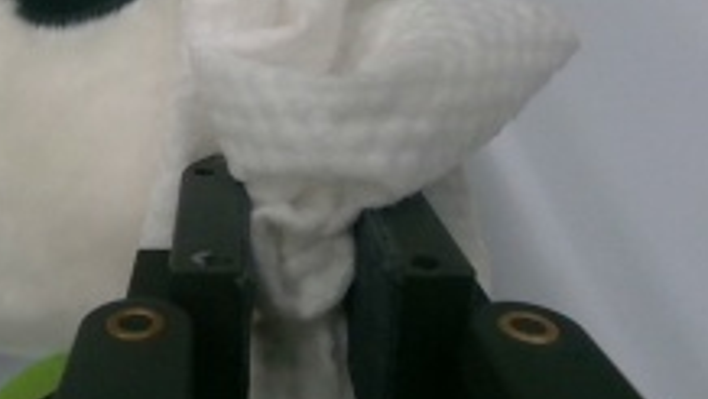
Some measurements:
By my estimate, the crumpled white tissue at column 313, row 108 is 8.6 cm from the camera.
Depth comparison of point column 21, row 316 and point column 693, row 218: the farther is point column 693, row 218.
Measured point to point, the crumpled white tissue at column 313, row 108 and point column 189, row 92 are 1.8 cm apart.
